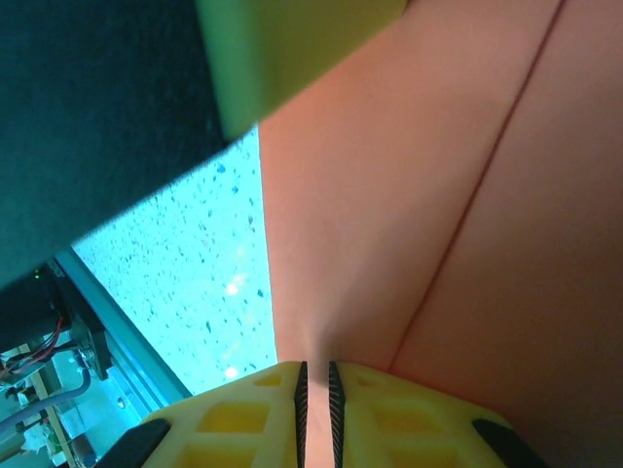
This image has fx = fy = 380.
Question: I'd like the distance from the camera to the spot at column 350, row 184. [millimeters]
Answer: 77

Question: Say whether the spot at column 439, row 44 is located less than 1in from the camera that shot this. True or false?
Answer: false

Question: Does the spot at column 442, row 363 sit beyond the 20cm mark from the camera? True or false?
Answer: false

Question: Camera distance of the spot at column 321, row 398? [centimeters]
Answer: 10.4

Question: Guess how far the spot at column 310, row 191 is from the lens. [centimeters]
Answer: 8.7

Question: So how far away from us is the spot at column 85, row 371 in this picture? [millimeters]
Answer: 396

